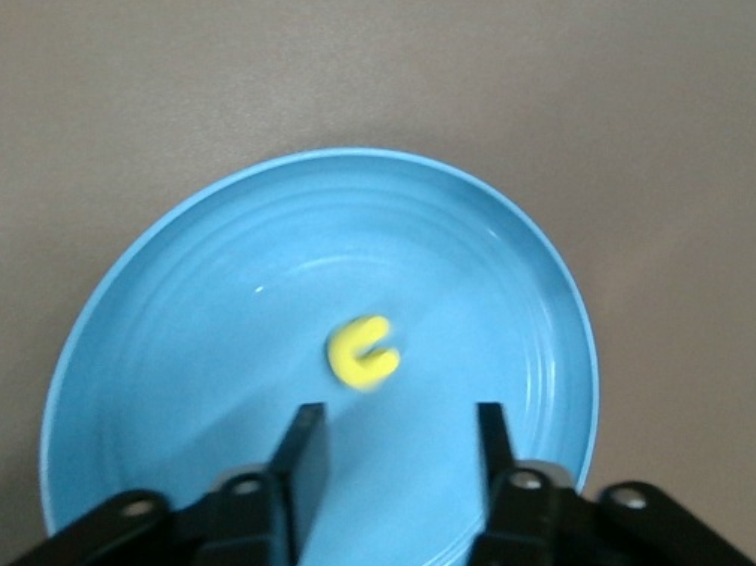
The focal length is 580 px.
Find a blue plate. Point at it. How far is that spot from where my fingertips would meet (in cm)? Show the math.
Where the fingertips would meet: pixel (401, 429), depth: about 16.4 cm
Blue plate: pixel (191, 359), depth: about 20.1 cm
Ahead = object depth - fingertip depth = 20.1 - 16.4 = 3.7 cm
Right of the fingertips: about -7.6 cm
Down from the fingertips: about -1.1 cm
Straight-line distance = sqrt(ahead^2 + right^2 + down^2) = sqrt(3.7^2 + (-7.6)^2 + (-1.1)^2) = 8.5 cm
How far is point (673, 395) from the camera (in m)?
0.283
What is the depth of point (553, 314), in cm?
23.9
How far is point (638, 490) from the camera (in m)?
0.107
